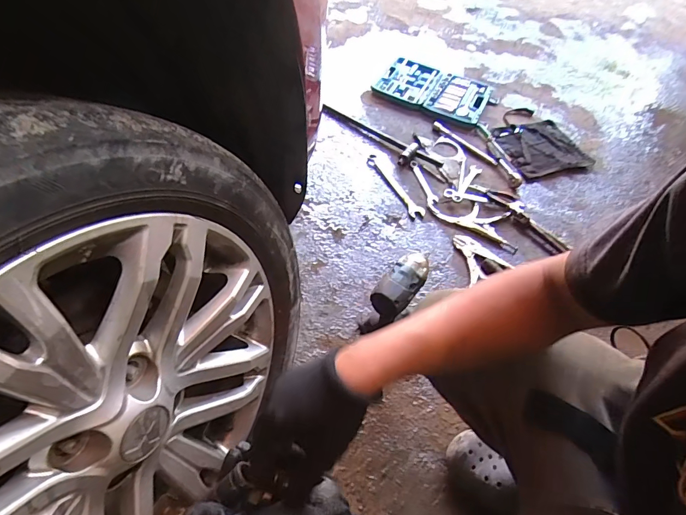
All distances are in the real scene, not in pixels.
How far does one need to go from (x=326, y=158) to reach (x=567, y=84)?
1015mm

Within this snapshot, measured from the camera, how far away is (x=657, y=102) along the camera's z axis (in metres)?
1.499

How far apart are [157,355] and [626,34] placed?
2.262m

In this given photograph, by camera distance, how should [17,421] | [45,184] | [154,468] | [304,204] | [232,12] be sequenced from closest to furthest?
[45,184]
[17,421]
[232,12]
[154,468]
[304,204]

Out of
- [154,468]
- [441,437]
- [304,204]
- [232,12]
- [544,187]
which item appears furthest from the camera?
[544,187]

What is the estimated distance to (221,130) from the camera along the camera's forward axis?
0.471 metres

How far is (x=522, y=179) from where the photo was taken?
1152 mm

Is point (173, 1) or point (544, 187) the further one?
point (544, 187)

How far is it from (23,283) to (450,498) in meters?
0.707

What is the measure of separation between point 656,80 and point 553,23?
1.584 feet

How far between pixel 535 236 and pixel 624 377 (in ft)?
2.180

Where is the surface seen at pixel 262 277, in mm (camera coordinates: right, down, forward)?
(-99, 25, 491)

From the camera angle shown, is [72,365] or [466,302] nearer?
[72,365]

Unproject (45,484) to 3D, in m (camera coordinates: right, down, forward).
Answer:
(-0.232, 0.177, 0.309)

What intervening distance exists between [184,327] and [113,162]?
0.207m

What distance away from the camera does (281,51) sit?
14.33 inches

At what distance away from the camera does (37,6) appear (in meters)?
0.360

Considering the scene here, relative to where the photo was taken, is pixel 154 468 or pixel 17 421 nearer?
pixel 17 421

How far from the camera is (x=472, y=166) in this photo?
3.884 ft

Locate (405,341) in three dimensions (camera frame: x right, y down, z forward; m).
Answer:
(0.058, 0.078, 0.364)

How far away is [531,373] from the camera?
0.415 m

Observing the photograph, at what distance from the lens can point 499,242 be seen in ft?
3.370

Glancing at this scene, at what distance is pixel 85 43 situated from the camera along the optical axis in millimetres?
389
